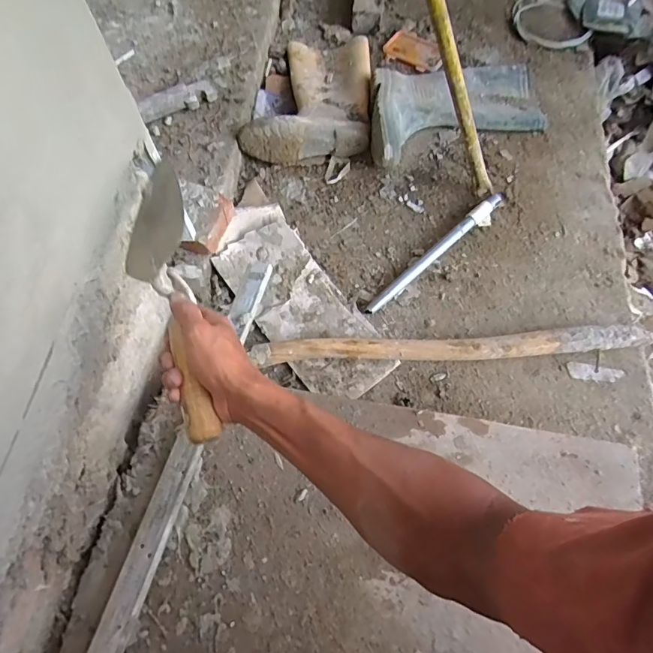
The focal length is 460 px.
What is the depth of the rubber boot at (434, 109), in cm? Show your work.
Opposite edges: (371, 120), (546, 116)
True size ≈ 35.8 cm
Size in the image = √((546 - 371)² + (120 - 116)²) = 175 px
Depth = focal length × true size / size in the image = 460 × 35.8 / 175 = 94.1 cm
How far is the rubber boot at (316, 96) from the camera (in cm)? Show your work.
Opposite edges: (238, 133), (370, 132)
True size ≈ 28.4 cm
Size in the image = √((370 - 238)² + (133 - 132)²) = 132 px
Depth = focal length × true size / size in the image = 460 × 28.4 / 132 = 99.0 cm
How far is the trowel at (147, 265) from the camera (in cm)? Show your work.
Opposite edges: (154, 165), (202, 444)
True size ≈ 29.6 cm
Size in the image = √((202 - 154)² + (444 - 165)²) = 283 px
Depth = focal length × true size / size in the image = 460 × 29.6 / 283 = 48.1 cm
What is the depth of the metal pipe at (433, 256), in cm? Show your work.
Opposite edges: (365, 312), (502, 195)
True size ≈ 32.5 cm
Size in the image = √((502 - 365)² + (312 - 195)²) = 180 px
Depth = focal length × true size / size in the image = 460 × 32.5 / 180 = 83.1 cm
